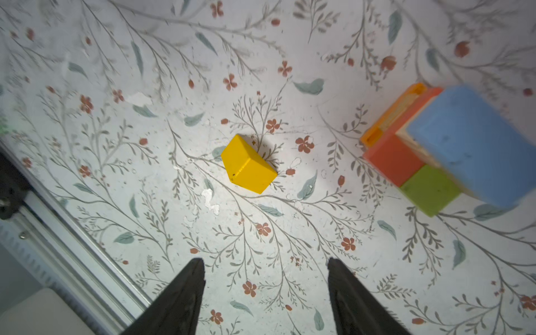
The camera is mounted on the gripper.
Moving the orange block seen at <373, 133> and the blue block seen at <460, 128> only sideways so that one eclipses the other as seen from the camera, which does the eclipsing, the orange block seen at <373, 133> or the blue block seen at <460, 128>?
The blue block.
Where would the green block seen at <428, 189> land, bottom or top, once the image is given a quarter-turn clockwise?
Bottom.
With depth measured from the camera, does `depth(the blue block seen at <460, 128>) > depth(the orange block seen at <373, 133>)` hold?
No.
